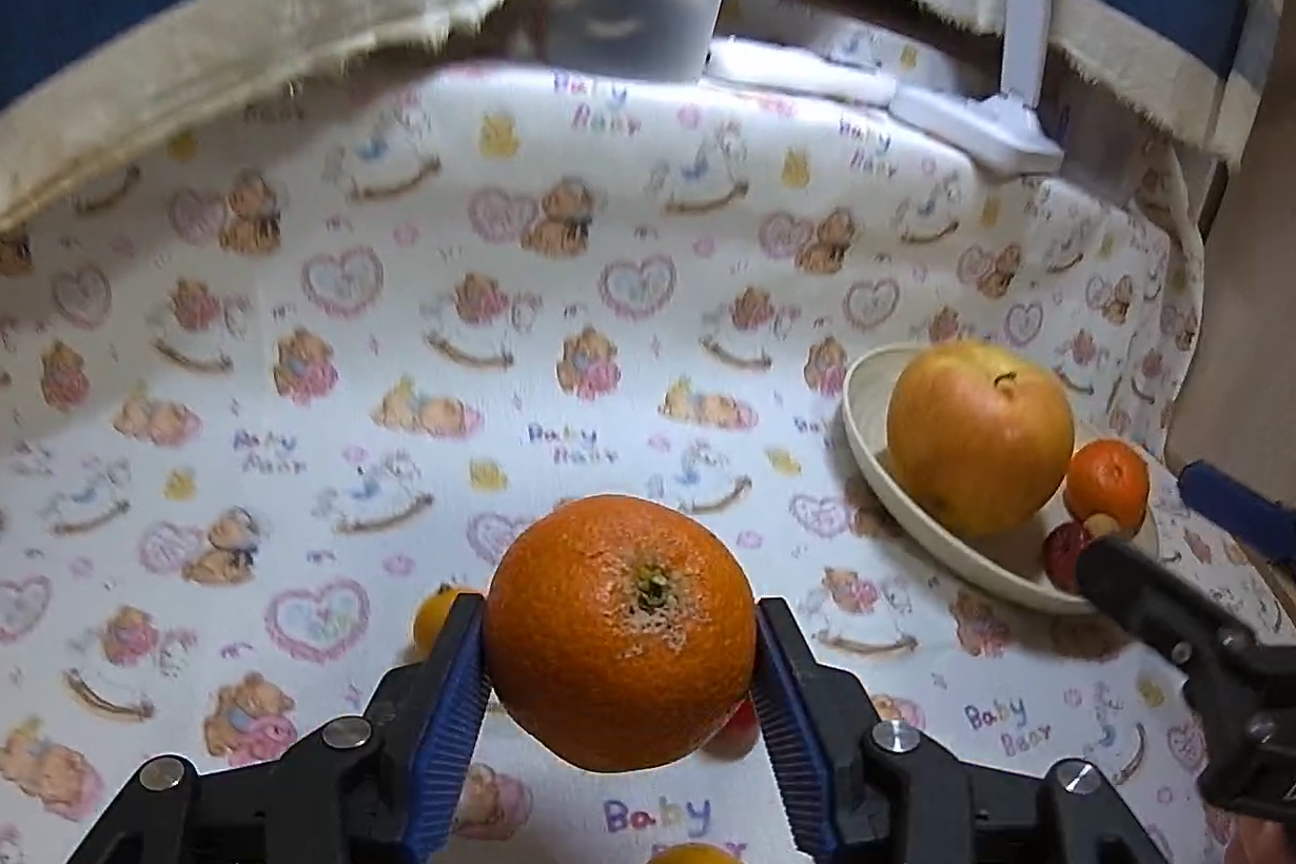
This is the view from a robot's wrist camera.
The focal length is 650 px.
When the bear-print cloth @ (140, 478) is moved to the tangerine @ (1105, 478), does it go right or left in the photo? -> right
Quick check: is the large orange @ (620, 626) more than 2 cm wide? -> yes
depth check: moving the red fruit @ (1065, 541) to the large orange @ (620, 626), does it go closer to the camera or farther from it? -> closer
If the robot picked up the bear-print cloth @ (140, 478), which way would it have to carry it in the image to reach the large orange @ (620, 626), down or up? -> down
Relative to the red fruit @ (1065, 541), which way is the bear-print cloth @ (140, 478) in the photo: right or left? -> left
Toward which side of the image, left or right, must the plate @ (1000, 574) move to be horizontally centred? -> left
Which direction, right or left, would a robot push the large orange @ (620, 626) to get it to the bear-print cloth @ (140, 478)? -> left
